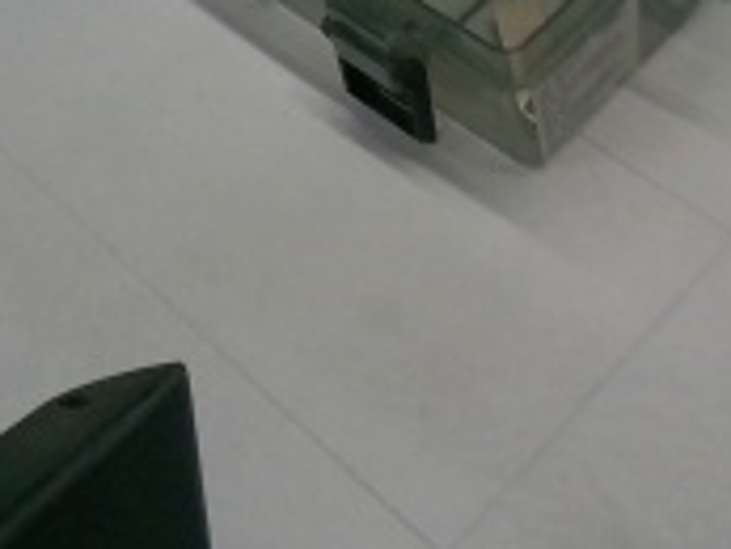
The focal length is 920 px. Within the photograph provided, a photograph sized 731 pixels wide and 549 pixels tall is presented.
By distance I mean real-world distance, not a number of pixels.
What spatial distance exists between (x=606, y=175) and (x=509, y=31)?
1.86 inches

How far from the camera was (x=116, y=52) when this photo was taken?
0.875 feet

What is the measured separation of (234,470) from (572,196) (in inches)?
3.71

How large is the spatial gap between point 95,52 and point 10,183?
0.043 meters

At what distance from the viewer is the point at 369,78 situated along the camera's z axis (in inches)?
8.47

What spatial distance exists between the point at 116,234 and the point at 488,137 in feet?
0.300

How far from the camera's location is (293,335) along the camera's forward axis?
20.9 centimetres

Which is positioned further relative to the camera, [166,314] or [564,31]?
[166,314]

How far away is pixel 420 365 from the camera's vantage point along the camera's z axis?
0.197 metres

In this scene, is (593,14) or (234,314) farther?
(234,314)

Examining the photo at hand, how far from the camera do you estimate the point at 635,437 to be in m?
0.176

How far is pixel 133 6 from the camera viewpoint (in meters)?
0.274

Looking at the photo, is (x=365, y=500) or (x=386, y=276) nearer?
(x=365, y=500)

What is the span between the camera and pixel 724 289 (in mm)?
185

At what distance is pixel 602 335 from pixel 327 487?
0.212 ft

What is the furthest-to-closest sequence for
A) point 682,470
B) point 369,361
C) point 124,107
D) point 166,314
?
point 124,107 > point 166,314 > point 369,361 > point 682,470

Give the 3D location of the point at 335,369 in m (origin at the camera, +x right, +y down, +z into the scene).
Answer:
(-0.006, 0.021, 0.202)

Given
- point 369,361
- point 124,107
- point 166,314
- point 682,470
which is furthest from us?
point 124,107

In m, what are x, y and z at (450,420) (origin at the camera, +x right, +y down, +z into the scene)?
(0.017, 0.030, 0.189)

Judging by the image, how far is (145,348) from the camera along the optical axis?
219 millimetres

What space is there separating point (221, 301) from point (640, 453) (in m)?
0.100

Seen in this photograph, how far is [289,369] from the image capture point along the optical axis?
8.09 inches

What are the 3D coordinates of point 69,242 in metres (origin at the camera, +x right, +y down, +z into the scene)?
(-0.068, -0.007, 0.239)
